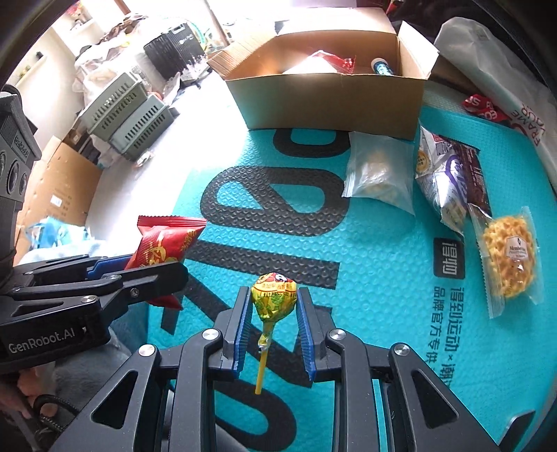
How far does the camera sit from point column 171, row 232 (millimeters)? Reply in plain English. Point column 171, row 232 has a depth from the camera of 126 mm.
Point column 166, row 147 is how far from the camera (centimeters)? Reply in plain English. The z-distance from the camera to point column 166, row 147 is 111.5 cm.
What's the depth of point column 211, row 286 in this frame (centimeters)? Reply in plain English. Point column 211, row 286 appears at a camera distance of 20.4 cm.
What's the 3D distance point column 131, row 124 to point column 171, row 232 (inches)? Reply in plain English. The distance from point column 131, row 124 to point column 171, row 232 is 55.9 in.
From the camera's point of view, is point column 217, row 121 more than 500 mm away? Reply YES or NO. NO
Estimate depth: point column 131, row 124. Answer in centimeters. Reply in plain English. From the viewpoint of this photo, point column 131, row 124 is 100.5 cm away.
